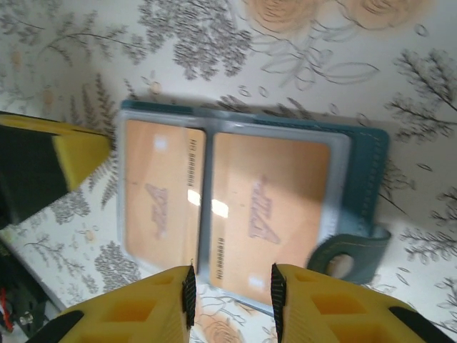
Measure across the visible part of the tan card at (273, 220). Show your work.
Physical size ≈ 5.3 cm
Endpoints: (212, 215), (318, 225)
Size in pixels = √((318 − 212)² + (225 − 215)²) = 106 px
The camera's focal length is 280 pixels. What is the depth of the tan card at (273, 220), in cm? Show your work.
Depth = focal length × physical size ÷ size in pixels = 280 × 5.3 ÷ 106 = 14.0 cm
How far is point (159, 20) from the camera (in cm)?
16.2
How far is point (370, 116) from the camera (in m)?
0.115
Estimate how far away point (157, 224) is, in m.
0.163
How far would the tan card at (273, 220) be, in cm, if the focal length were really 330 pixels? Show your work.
Depth = focal length × physical size ÷ size in pixels = 330 × 5.3 ÷ 106 = 16.5 cm
